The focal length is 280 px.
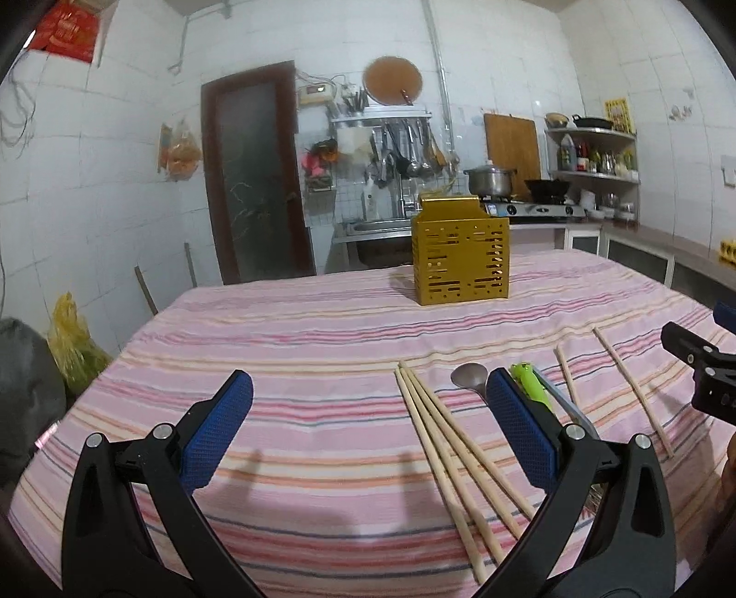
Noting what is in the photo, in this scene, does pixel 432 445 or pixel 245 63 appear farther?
pixel 245 63

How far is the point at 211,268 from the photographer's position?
5.689ft

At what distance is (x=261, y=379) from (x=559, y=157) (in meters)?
2.25

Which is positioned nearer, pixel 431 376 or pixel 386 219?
pixel 431 376

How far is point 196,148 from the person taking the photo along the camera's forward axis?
140.8cm

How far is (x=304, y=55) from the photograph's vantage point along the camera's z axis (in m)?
1.30

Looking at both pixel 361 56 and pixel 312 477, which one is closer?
pixel 312 477

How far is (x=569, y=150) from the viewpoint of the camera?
1422mm

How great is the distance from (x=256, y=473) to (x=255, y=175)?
5.775 ft

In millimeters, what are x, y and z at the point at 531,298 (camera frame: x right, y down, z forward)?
(262, 8, 403)

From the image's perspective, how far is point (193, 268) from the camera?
171.5 cm

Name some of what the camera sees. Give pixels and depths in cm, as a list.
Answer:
- green-tipped utensil (528, 383): 22.1 cm
- metal spoon (469, 378): 25.3 cm

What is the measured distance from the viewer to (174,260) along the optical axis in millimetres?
1499

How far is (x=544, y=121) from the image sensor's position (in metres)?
1.52

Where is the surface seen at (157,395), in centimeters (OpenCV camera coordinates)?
(-24.1, 11.8, 24.4)

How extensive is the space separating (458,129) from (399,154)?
19.17 inches

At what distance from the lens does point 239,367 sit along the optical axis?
0.996 feet

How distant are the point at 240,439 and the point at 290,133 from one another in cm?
173.0
